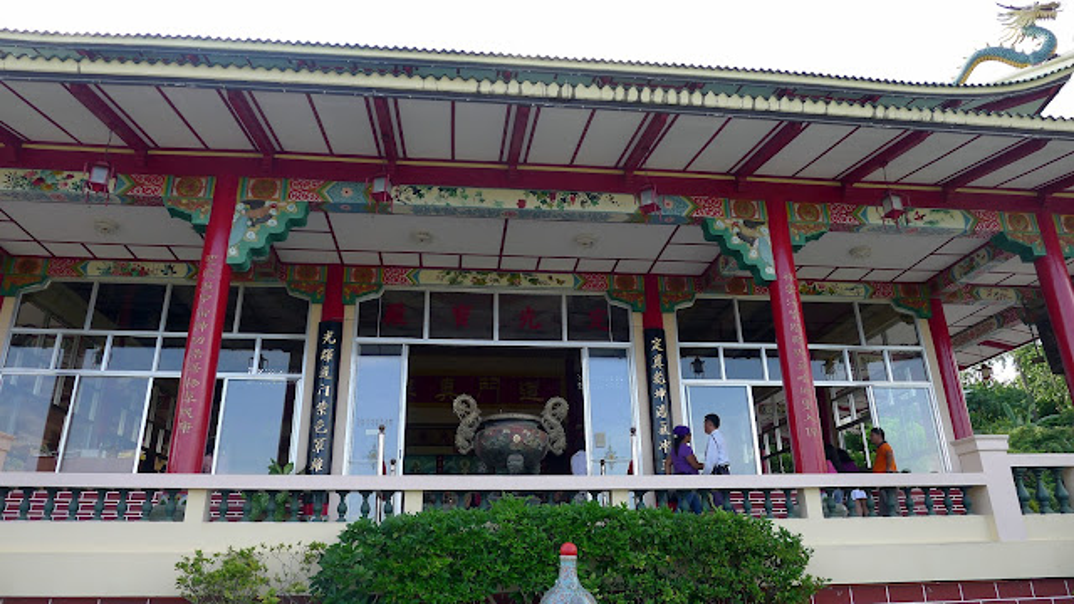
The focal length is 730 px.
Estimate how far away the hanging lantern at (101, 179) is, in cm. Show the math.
Edge pixels: (102, 162), (102, 195)
True size: about 28.5 cm
Apparent size = 195 - 162 = 33 px
Distance = focal length * true size / apparent size = 730 * 28.5 / 33 = 630.5 cm
